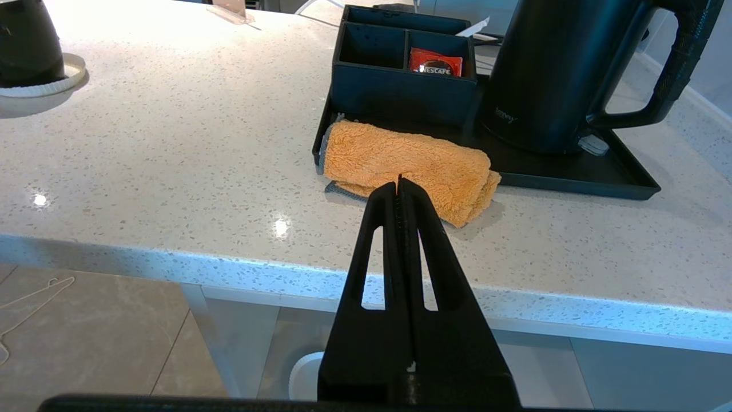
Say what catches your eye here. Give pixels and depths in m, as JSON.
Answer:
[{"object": "kettle", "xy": [557, 68], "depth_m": 0.358}, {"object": "cup", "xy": [30, 48], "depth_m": 0.396}]

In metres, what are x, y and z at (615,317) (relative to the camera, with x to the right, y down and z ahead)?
(0.204, 0.090, 0.297)

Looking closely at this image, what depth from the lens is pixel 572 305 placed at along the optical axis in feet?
0.957

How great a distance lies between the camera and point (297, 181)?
34.8 cm

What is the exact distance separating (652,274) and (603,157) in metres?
0.159

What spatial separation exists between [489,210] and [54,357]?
1232 mm

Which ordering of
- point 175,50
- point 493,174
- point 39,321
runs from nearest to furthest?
point 493,174, point 175,50, point 39,321

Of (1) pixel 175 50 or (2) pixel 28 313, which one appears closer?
(1) pixel 175 50

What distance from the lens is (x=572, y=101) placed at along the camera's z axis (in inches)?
14.70

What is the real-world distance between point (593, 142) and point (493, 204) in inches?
6.48

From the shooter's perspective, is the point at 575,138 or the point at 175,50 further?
the point at 175,50

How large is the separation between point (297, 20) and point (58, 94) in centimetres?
37.3

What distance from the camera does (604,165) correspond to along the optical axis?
40.9 centimetres

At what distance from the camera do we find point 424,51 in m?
0.467

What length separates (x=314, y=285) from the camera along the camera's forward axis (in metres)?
0.289

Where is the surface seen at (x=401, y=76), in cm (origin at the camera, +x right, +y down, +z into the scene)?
(4.0, -14.2, 40.4)

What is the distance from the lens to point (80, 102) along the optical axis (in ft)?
1.328

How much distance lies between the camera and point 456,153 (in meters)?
0.317
